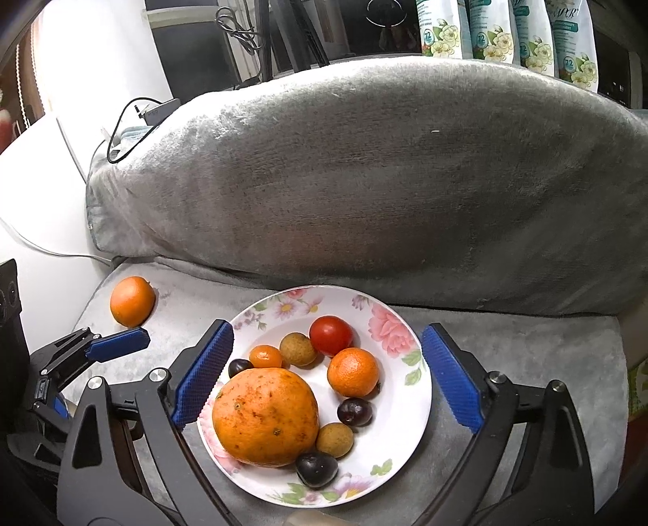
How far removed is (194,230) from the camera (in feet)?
0.747

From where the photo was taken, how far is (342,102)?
0.115 metres

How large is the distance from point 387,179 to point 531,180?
8.9 cm

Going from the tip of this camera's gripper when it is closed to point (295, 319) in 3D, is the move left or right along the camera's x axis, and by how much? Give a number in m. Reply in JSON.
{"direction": "left", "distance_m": 0.027}

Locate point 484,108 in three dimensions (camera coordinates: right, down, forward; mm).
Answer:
(80, -74, 90)

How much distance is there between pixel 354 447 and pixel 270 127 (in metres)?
0.214

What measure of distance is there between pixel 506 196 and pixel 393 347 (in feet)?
0.418

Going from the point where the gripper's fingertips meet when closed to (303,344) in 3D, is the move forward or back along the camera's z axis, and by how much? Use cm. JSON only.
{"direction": "forward", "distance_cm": 5.5}

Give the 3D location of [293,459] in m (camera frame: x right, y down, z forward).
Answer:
(-0.020, 0.123, 0.112)

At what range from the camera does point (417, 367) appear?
14.7 centimetres

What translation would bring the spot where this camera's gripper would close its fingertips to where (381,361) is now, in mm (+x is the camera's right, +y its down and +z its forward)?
(40, 42, 40)

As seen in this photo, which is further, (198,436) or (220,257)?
(220,257)

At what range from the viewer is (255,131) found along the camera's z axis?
138 millimetres

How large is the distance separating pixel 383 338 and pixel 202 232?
0.191m

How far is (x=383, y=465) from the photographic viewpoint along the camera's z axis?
10.6 centimetres

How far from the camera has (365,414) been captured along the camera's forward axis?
14.0cm

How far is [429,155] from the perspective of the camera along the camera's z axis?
0.119 m

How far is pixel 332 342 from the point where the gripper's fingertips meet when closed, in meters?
0.053

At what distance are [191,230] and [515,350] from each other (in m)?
0.323

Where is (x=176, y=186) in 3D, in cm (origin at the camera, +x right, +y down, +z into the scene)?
(-13.3, -6.2, 18.7)

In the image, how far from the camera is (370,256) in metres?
0.185

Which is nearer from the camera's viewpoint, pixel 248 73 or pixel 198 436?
pixel 198 436

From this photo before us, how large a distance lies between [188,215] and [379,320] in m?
0.195

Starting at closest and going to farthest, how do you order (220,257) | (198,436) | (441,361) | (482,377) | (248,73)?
(482,377)
(441,361)
(198,436)
(220,257)
(248,73)

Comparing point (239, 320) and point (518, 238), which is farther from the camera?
point (239, 320)

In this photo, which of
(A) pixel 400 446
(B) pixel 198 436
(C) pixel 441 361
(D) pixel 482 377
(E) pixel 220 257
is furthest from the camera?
(E) pixel 220 257

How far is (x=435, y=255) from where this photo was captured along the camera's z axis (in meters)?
0.168
